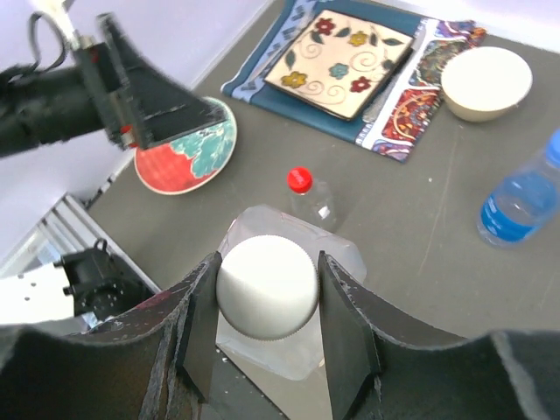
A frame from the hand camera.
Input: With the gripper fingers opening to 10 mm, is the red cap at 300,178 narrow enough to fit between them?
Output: nope
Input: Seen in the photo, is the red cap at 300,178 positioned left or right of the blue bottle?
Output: left
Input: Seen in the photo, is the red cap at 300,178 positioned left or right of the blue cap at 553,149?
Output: left
